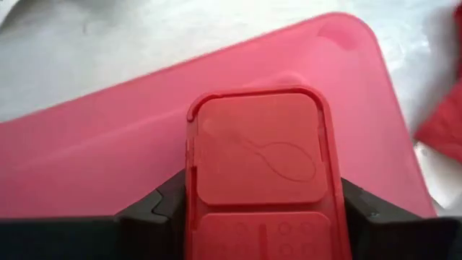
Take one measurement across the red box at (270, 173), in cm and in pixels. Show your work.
Actual size ≈ 4.9 cm
Edges: (186, 173), (338, 173)
Size in pixels = 338 − 186 = 152 px
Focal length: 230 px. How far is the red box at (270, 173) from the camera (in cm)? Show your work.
Distance from the camera = focal length × actual size / size in pixels = 230 × 4.9 / 152 = 7.4 cm
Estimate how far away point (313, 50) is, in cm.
17.8
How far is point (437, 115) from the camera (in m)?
0.169
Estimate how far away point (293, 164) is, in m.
0.073
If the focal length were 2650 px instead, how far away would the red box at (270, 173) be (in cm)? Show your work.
Distance from the camera = focal length × actual size / size in pixels = 2650 × 4.9 / 152 = 85.4 cm
